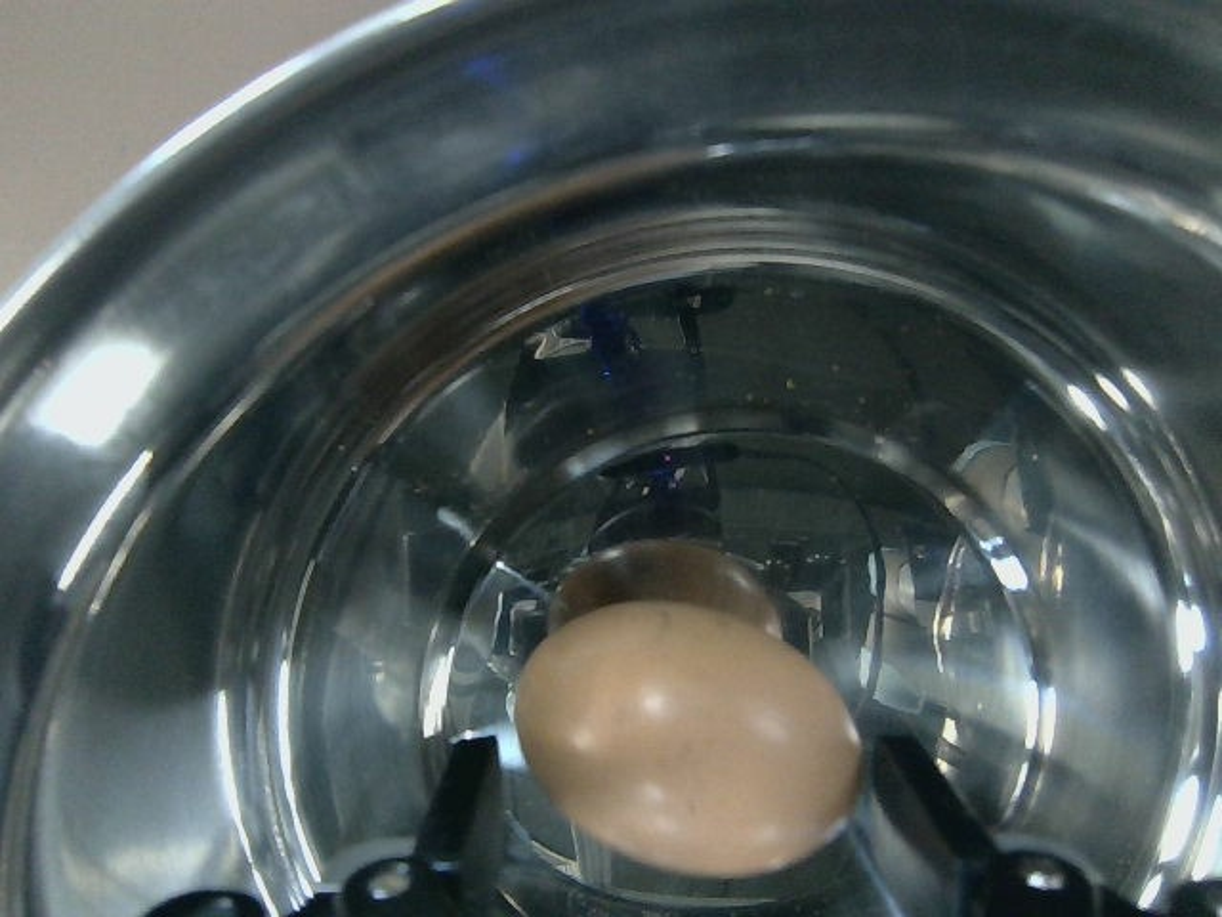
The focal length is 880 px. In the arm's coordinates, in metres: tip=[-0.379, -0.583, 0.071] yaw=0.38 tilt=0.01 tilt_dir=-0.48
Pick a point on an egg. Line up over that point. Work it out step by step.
Egg: pixel (688, 736)
Spot straight below the gripper: (684, 778)
Error right in the image: about -0.002 m
Error up in the image: about 0.020 m
Image right, in the arm's axes = (cos(yaw), sin(yaw)) = (cos(0.38), sin(0.38)) = (0.929, 0.371)
Image up, in the arm's axes = (-sin(yaw), cos(yaw)) = (-0.371, 0.929)
Move = error right * image right + error up * image up = -0.002 * (0.929, 0.371) + 0.020 * (-0.371, 0.929) = (-0.009, 0.018) m
Target = tip + move = (-0.379, -0.583) + (-0.009, 0.018) = (-0.388, -0.565) m
Length of the move = sqrt((-0.009)^2 + 0.018^2) = 0.02012 m
Lined up before moving (within 0.02 m)? 0.02012 >= 0.02, so no
